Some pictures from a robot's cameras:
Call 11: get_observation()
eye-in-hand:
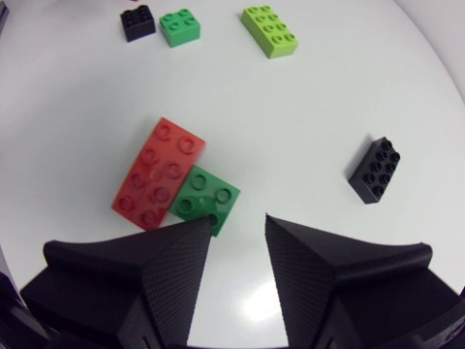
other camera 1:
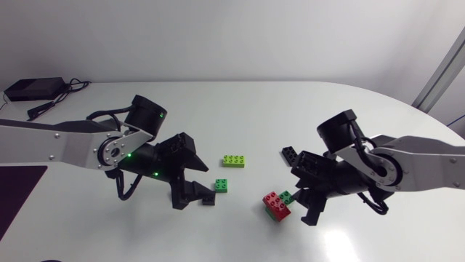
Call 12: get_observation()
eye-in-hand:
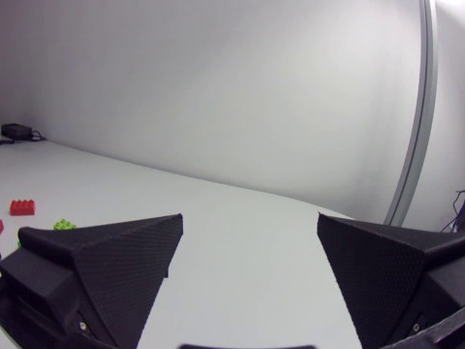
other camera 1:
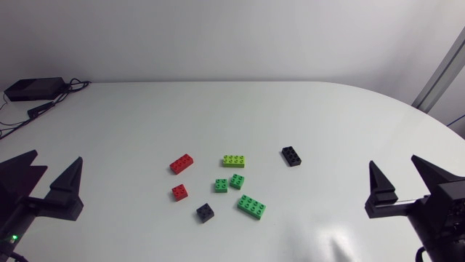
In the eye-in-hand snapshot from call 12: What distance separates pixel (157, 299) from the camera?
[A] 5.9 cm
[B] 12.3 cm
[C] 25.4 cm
C
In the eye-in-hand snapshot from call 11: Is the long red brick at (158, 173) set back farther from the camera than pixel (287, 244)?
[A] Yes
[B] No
A
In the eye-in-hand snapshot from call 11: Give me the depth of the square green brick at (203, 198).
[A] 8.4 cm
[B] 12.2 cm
B
